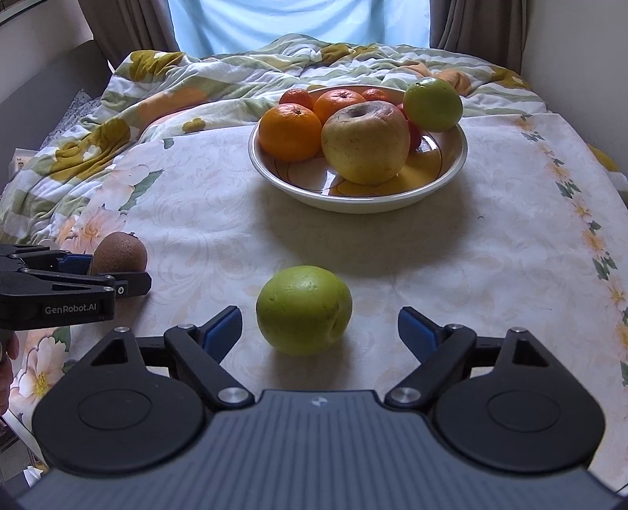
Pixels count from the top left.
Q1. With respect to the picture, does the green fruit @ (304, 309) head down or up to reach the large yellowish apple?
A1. up

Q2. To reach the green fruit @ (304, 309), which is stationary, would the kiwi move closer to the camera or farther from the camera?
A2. closer

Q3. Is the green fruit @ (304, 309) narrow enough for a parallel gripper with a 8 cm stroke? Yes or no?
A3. yes

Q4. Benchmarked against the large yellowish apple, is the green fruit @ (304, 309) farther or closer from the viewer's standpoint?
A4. closer

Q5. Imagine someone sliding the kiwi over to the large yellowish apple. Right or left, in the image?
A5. right

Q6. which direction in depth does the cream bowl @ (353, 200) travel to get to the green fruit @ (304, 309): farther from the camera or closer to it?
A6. closer

